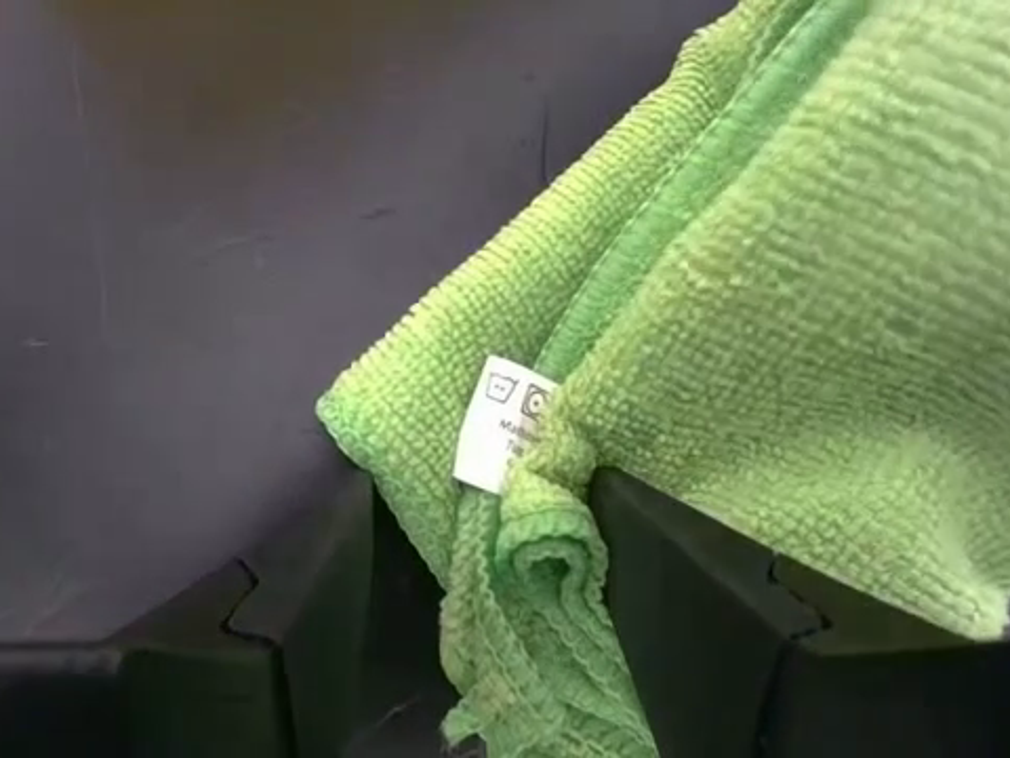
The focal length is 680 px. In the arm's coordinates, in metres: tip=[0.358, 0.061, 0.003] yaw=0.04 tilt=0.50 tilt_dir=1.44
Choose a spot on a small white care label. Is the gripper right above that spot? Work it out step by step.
Small white care label: at (503, 417)
Spot straight below the gripper: (487, 504)
Offset right in the picture ≈ 0.003 m
Offset up in the picture ≈ 0.014 m
Picture right, in the arm's axes = (cos(yaw), sin(yaw)) = (cos(0.04), sin(0.04)) = (0.999, 0.040)
Picture up, in the arm's axes = (-sin(yaw), cos(yaw)) = (-0.040, 0.999)
Move = offset right × picture right + offset up × picture up = 0.003 × (0.999, 0.040) + 0.014 × (-0.040, 0.999) = (0.002, 0.014) m
Target = tip + move = (0.358, 0.061) + (0.002, 0.014) = (0.360, 0.075) m
Distance to move = √(0.002² + 0.014²) = 0.014 m
Lined up (within 0.02 m)? 0.014 < 0.02, so yes
